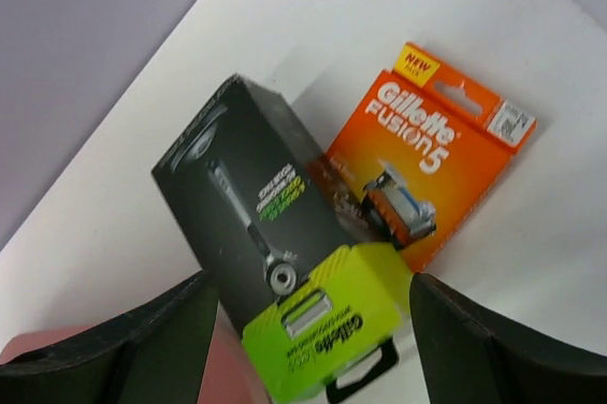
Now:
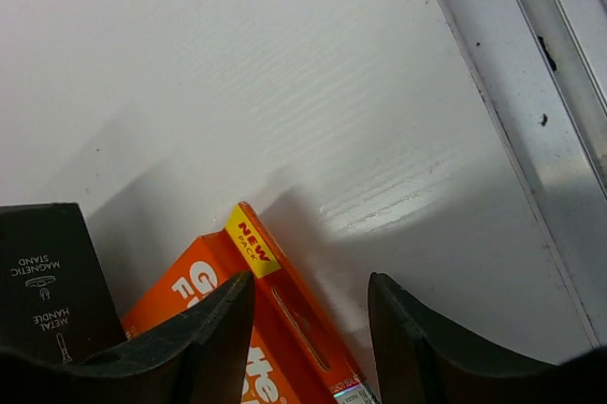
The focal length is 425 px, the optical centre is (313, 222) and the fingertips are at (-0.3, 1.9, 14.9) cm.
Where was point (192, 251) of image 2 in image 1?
[379, 80]
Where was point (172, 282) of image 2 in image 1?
[365, 106]
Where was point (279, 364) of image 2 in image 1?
[452, 115]
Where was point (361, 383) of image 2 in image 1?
[506, 100]
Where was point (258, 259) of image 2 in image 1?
[421, 72]
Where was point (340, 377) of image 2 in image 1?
[489, 111]
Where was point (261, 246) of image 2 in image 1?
[424, 61]
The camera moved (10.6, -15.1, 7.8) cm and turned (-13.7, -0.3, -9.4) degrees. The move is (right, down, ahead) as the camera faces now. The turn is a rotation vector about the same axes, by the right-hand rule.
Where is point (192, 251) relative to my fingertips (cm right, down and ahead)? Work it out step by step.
Same point in image 1: (379, 80)
Lens distortion: small
Without the rotation = (379, 80) rotated by (13.7, 0.3, 9.4) degrees = (423, -30)
Shift in y = -30 - 251 = -281 px
Pixels from centre = -30 - 222 = -252 px
Depth = (focal length * move down - pixels from centre * move ahead) / shift = (425 * (-15.1) - (-252) * 7.8) / (-281) = (-6417.5 - (-1965.6)) / (-281) = -4451.9 / (-281) = 15.8 cm
Right of the camera = (x - centre x) * depth / focal length = (192 - 313) * 15.8 / 425 = -4.5 cm
Down from the camera = (y - centre y) * depth / focal length = (251 - 222) * 15.8 / 425 = 1.1 cm
Offset = (right, down, depth) - fingertips = (-4.5, 1.1, 15.8) - (-0.3, 1.9, 14.9) = (-4.2, -0.8, 0.9) cm
Between the fingers? maybe
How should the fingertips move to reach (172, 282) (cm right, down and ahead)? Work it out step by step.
Same point in image 1: (365, 106)
Lens distortion: small
Without the rotation = (365, 106) rotated by (13.7, 0.3, 9.4) degrees = (402, -1)
Shift in y = -1 - 282 = -283 px
Pixels from centre = -1 - 222 = -223 px
Depth = (focal length * move down - pixels from centre * move ahead) / shift = (425 * (-15.1) - (-223) * 7.8) / (-283) = (-6417.5 - (-1739.4)) / (-283) = -4678.1 / (-283) = 16.5 cm
Right of the camera = (x - centre x) * depth / focal length = (172 - 313) * 16.5 / 425 = -5.5 cm
Down from the camera = (y - centre y) * depth / focal length = (282 - 222) * 16.5 / 425 = 2.3 cm
Offset = (right, down, depth) - fingertips = (-5.5, 2.3, 16.5) - (-0.3, 1.9, 14.9) = (-5.2, 0.4, 1.6) cm
Between the fingers? no
